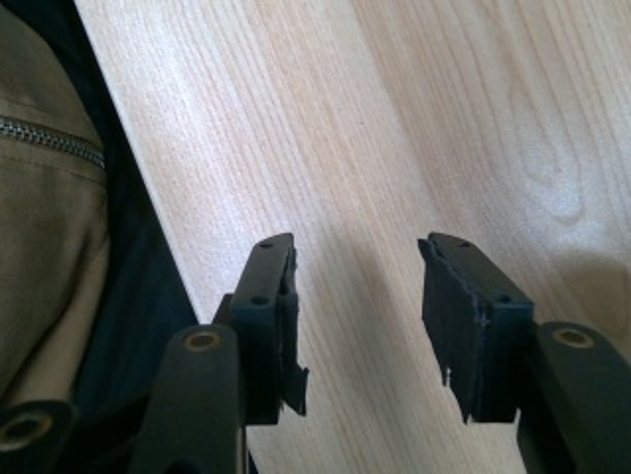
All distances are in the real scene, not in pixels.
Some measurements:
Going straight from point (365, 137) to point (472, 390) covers 0.086 meters.
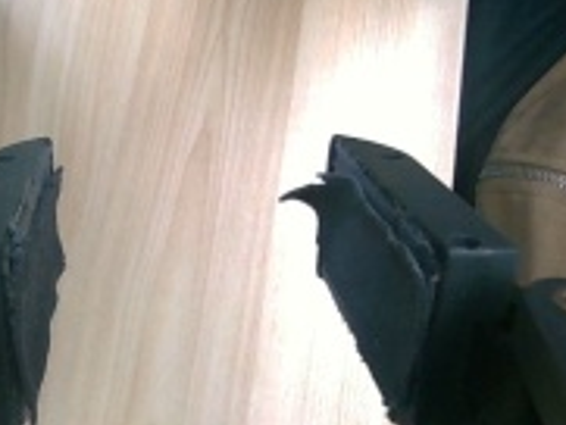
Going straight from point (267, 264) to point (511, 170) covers 0.153 meters.
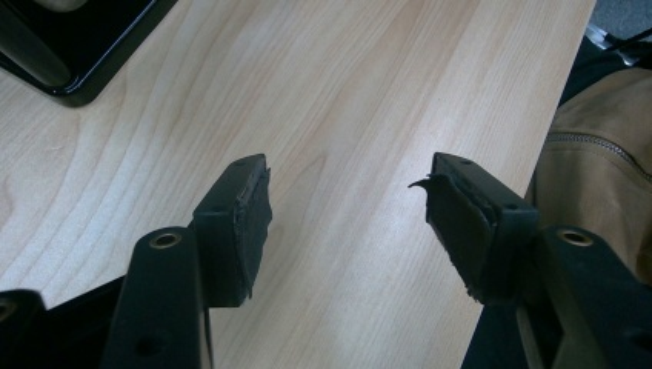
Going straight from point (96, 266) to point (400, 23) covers 0.232 meters.
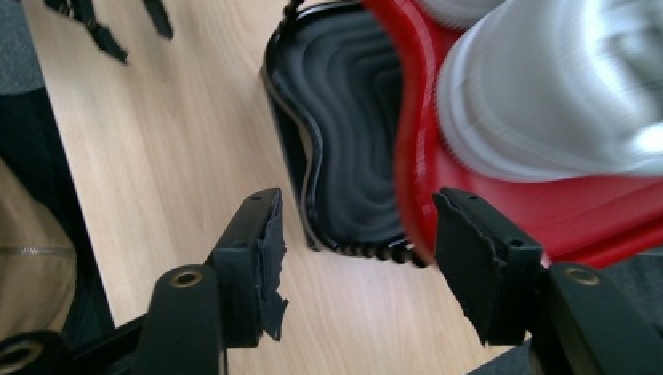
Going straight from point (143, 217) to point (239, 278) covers 0.410 meters.
